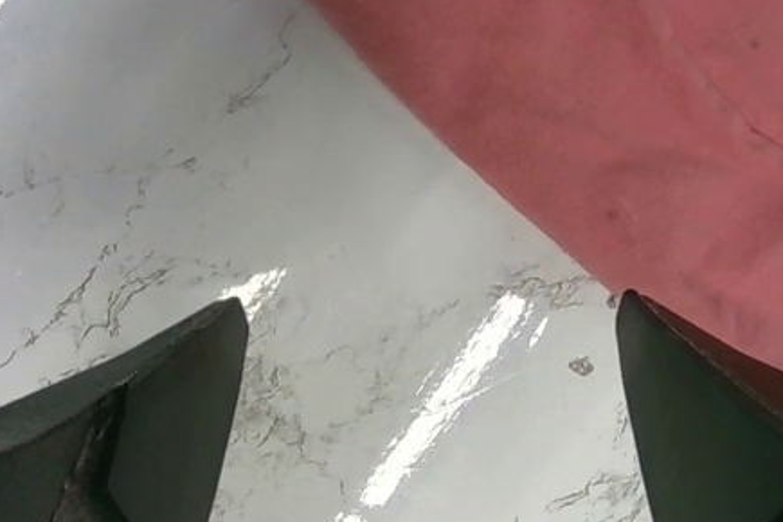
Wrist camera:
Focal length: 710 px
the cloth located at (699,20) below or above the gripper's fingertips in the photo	above
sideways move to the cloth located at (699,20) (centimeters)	right 8.3
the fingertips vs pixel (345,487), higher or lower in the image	higher
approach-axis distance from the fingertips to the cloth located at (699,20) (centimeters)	10.6
